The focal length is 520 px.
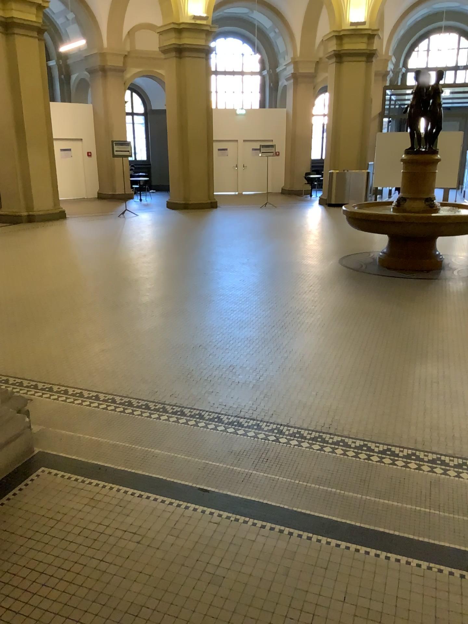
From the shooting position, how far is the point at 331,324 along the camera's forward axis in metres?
4.75

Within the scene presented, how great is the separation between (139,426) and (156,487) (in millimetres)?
634

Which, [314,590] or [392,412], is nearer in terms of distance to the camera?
[314,590]

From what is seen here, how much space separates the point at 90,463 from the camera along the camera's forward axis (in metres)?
2.67

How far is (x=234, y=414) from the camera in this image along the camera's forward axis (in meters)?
3.18

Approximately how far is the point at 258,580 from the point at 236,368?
197 cm

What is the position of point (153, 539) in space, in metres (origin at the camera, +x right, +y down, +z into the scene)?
(-0.33, 0.97, 2.14)

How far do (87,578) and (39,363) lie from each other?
2267 millimetres

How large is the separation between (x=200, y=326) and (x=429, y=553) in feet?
9.68

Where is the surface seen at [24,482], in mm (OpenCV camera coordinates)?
(-1015, 863, 2520)

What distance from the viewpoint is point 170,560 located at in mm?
2031

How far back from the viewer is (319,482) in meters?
2.50

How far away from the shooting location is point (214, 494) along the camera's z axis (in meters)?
2.41

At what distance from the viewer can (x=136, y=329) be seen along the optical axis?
15.2 ft

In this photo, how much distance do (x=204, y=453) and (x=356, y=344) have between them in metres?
1.98

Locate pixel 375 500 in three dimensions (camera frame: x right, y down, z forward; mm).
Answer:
(653, 892, 2375)

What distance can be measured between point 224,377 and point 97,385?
34.6 inches

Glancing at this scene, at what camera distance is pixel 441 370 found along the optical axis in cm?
376

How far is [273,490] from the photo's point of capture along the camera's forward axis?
8.02 feet
